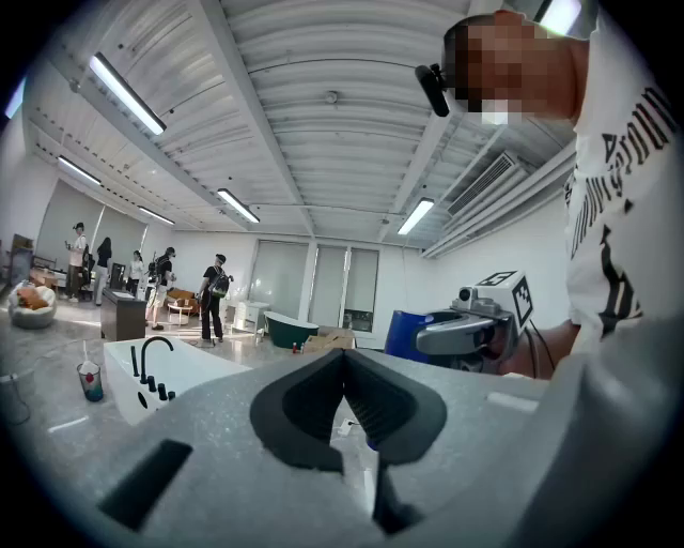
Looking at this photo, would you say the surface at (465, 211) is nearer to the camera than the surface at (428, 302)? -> yes
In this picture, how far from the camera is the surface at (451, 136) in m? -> 1.20 m
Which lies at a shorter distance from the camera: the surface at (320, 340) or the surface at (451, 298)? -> the surface at (320, 340)
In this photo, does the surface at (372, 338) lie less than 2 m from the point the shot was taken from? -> no
